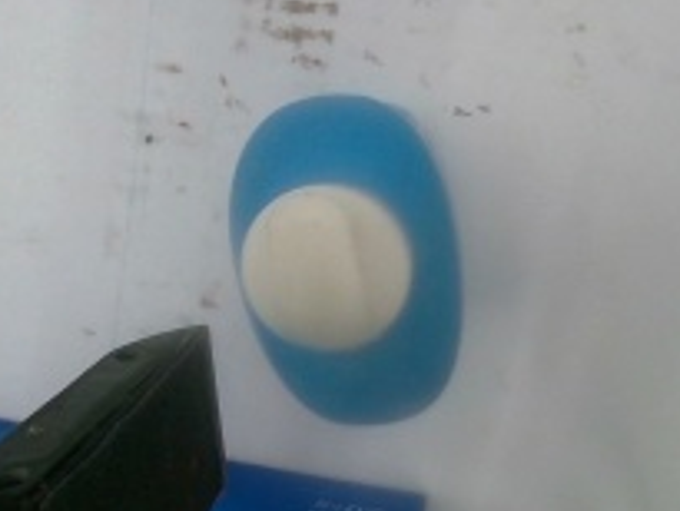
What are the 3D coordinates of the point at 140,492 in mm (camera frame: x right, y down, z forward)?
(-21, 26, 80)

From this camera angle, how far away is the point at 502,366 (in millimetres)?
321

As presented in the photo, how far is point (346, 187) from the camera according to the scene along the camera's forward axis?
13.4 cm

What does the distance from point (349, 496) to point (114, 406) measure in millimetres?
265

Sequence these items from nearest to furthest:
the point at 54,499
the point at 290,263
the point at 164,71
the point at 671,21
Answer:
the point at 54,499 < the point at 290,263 < the point at 671,21 < the point at 164,71

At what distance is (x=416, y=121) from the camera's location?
31.1 cm

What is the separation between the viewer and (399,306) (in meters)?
0.137

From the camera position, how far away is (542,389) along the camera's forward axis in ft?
1.051

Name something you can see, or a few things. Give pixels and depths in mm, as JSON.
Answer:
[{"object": "white cap", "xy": [326, 267], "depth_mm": 128}]

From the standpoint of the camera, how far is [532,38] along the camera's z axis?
0.981ft

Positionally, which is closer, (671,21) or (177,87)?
(671,21)

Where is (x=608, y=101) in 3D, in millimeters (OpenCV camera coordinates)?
(114, -66, 298)

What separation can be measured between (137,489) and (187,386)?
15 mm

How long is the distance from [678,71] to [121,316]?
0.873 ft

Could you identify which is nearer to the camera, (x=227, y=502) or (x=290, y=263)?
(x=290, y=263)

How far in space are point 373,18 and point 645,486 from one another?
0.246m

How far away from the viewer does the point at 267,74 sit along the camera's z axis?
317 mm

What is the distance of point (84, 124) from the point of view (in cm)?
33.0
